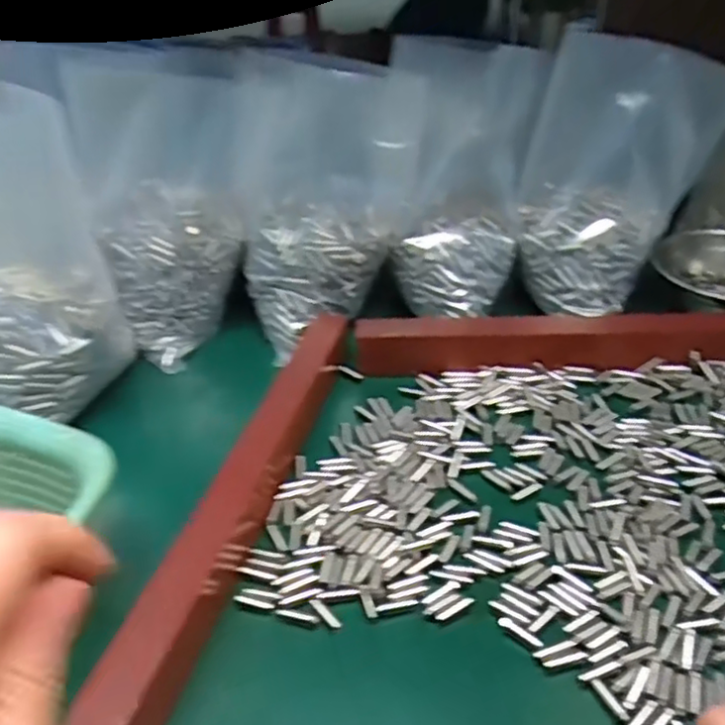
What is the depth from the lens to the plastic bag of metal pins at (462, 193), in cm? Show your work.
Opposite edges: (473, 41), (442, 317)
Actual size across the view ~ 21.7 cm
Apparent size = sqrt((473 - 442)**2 + (317 - 41)**2) = 278 px
Focal length ~ 690 px
Distance from the camera = focal length * actual size / apparent size = 690 * 21.7 / 278 = 53.9 cm
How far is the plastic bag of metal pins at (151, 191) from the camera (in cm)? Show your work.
Opposite edges: (141, 54), (163, 372)
Actual size across the view ~ 25.2 cm
Apparent size = sqrt((163 - 141)**2 + (372 - 54)**2) = 319 px
Distance from the camera = focal length * actual size / apparent size = 690 * 25.2 / 319 = 54.5 cm
